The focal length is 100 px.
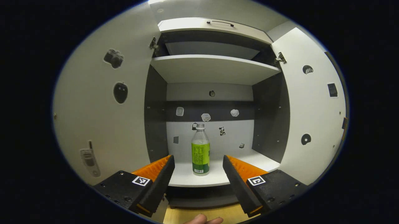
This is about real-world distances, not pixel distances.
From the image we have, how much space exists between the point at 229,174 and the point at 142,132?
0.210 metres

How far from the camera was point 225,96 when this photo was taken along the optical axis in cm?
49.5

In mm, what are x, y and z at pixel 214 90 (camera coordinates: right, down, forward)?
(77, -138, 495)

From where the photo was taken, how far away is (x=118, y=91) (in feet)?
0.394

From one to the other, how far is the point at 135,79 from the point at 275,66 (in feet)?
1.579

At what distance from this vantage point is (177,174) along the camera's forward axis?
29.6 centimetres

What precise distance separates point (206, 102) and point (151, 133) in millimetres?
309

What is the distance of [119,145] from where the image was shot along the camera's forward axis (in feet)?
0.384

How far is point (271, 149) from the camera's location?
325mm

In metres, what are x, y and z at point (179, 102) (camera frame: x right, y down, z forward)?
(-0.096, -0.061, 0.486)

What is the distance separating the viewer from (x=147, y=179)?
0.216 ft

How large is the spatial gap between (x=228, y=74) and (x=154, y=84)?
0.293 meters

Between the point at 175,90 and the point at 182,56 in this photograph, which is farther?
the point at 175,90

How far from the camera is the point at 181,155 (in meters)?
0.480

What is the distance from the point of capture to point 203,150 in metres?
0.277

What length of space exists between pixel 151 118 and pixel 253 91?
52.7 cm

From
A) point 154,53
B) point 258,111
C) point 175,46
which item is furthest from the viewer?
point 258,111

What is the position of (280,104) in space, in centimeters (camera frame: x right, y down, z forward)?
(31.6, -4.1, 28.7)

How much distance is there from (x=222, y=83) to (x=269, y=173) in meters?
0.503

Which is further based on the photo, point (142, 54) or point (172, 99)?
point (172, 99)

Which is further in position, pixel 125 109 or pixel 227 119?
pixel 227 119

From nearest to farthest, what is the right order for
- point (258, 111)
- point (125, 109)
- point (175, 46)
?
point (125, 109), point (175, 46), point (258, 111)

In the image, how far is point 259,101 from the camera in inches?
17.36
